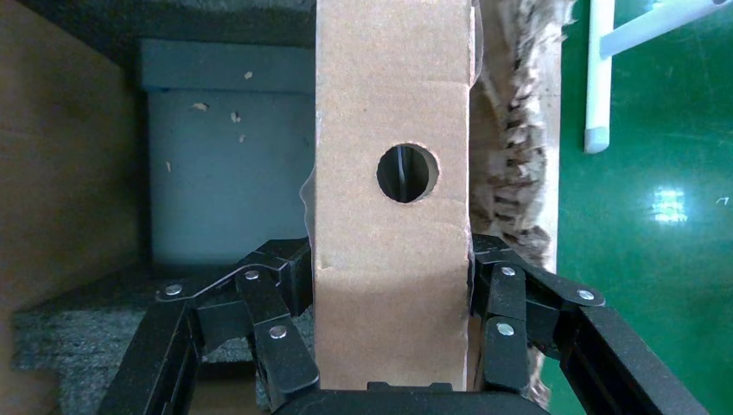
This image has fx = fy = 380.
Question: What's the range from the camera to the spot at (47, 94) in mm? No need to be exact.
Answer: 282 mm

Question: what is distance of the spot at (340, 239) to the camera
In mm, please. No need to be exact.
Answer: 126 mm

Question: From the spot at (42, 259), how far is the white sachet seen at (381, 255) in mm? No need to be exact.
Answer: I can't find the white sachet in this picture.

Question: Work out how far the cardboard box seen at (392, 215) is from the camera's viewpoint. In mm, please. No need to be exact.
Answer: 126 mm

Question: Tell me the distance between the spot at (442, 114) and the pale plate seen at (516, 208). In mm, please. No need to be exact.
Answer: This image doesn't seem to have a pale plate in it.

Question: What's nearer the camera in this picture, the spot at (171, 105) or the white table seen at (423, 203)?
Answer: The camera can't see the white table from here.

